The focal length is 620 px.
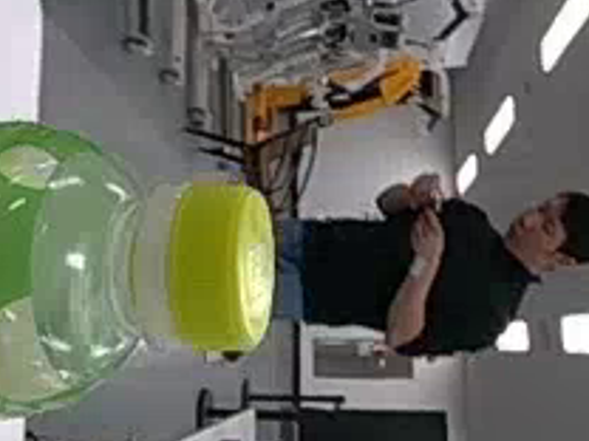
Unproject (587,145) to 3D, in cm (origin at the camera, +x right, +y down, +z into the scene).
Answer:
(216.6, -55.0, 500.4)

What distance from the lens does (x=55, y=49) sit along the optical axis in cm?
224.0

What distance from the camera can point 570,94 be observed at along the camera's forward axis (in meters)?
5.381

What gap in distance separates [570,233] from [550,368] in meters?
4.561

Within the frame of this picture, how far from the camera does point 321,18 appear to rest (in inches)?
141.28

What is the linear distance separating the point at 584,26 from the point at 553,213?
3911mm

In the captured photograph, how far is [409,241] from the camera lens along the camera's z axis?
1.854 metres

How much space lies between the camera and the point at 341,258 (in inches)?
73.87

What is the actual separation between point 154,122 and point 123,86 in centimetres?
41.9

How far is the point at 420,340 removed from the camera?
1.803 meters

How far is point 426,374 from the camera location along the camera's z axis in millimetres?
9923

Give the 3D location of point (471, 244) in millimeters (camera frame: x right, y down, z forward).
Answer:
(493, 73, 1832)

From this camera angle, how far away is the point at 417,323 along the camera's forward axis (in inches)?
69.19

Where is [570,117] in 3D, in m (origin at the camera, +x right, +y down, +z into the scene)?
(2.190, -0.820, 5.372)

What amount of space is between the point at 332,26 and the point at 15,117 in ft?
11.386

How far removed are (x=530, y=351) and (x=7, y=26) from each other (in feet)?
22.156

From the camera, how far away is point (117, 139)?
278.3cm

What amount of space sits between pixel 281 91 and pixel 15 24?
5876 mm
